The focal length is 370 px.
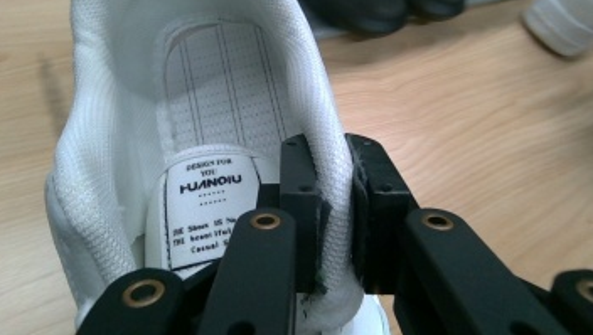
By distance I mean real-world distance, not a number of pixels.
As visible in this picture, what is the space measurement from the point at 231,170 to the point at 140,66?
6.5cm

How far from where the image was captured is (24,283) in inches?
7.17

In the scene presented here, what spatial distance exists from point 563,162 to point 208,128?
35.8cm

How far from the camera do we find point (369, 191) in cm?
8.1

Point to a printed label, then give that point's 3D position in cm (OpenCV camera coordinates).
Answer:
(204, 197), at (-3.3, 1.1, 12.9)

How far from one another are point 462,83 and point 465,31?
3.31 inches

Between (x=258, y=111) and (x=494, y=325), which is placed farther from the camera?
(x=258, y=111)

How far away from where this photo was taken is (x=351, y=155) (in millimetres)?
98

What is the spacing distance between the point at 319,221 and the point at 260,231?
0.67 inches

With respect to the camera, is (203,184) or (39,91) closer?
(203,184)

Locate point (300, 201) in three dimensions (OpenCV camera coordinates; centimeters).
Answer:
(0.1, 0.7, 8.0)

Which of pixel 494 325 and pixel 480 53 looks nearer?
pixel 494 325

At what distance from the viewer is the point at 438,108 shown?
0.335 meters

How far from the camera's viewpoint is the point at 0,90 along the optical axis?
0.716 feet

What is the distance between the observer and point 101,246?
94 millimetres

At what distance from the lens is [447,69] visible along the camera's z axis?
14.28 inches

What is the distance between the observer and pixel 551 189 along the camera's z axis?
0.336 meters

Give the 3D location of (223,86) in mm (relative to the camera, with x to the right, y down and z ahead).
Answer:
(-34, -37, 166)
